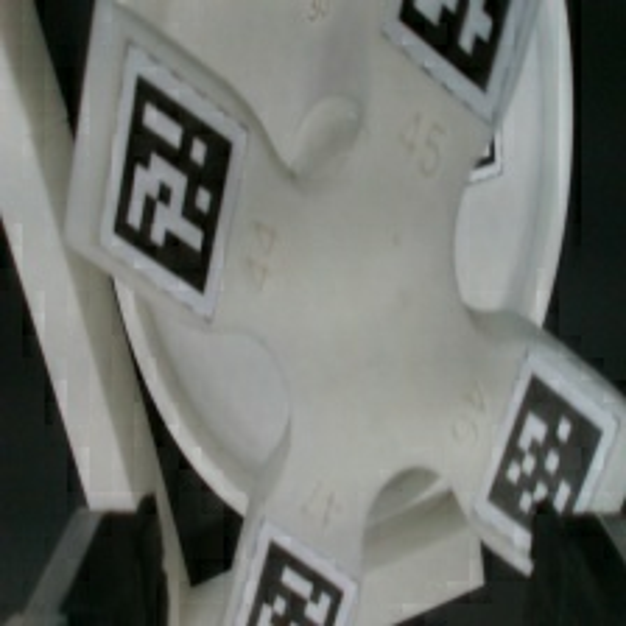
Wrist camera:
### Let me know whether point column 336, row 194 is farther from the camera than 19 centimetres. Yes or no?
No.

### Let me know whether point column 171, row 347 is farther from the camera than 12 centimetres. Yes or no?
Yes.

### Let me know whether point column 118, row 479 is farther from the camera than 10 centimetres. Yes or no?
Yes.

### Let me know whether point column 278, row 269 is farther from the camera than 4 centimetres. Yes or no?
Yes.

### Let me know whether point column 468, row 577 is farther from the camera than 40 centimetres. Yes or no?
No.

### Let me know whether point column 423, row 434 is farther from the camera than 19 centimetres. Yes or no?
No.

